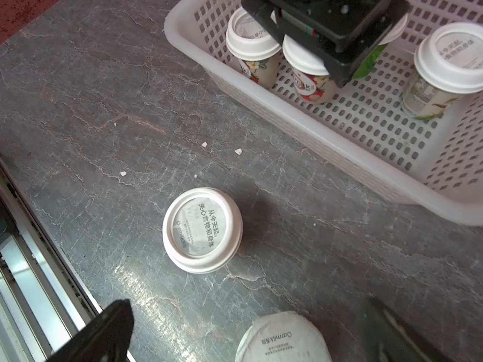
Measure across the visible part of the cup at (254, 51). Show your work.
Actual span ≈ 8.3 cm
Edges: (228, 26), (277, 73)
Span in the image = √((277 − 228)² + (73 − 26)²) = 68 px
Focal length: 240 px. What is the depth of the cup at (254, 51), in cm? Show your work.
Distance = focal length × actual span / span in the image = 240 × 8.3 / 68 = 29.3 cm
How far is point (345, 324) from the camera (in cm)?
23.9
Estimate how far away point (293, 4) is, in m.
0.168
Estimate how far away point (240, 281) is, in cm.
26.5
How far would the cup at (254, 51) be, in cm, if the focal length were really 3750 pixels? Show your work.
Distance = focal length × actual span / span in the image = 3750 × 8.3 / 68 = 457.7 cm
